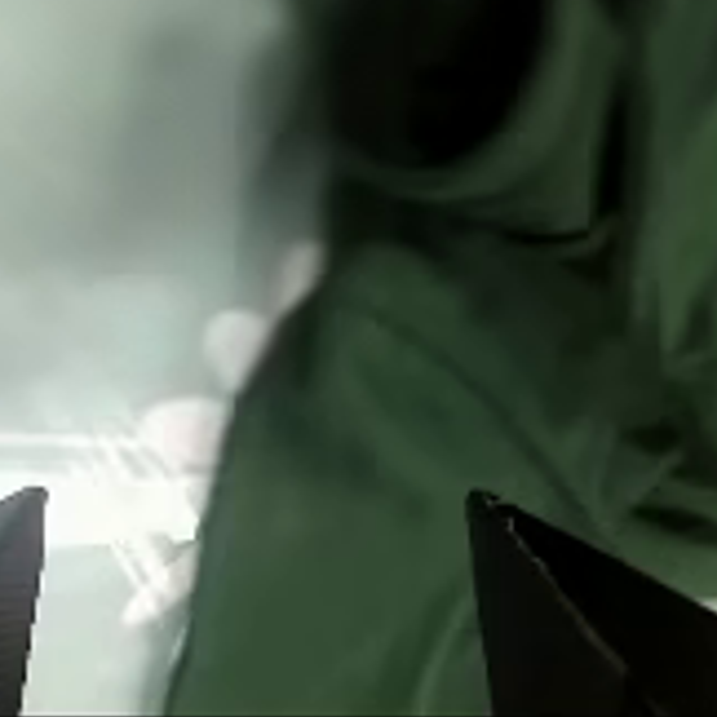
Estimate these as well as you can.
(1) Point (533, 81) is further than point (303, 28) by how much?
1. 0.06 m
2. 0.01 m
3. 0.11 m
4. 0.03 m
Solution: 4
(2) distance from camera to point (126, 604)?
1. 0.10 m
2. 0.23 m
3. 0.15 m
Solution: 2
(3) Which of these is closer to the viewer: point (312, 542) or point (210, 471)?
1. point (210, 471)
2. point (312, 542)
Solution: 1
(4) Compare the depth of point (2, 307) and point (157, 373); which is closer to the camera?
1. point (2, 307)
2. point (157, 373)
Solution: 1
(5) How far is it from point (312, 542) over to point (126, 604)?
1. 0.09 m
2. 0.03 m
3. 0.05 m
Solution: 3
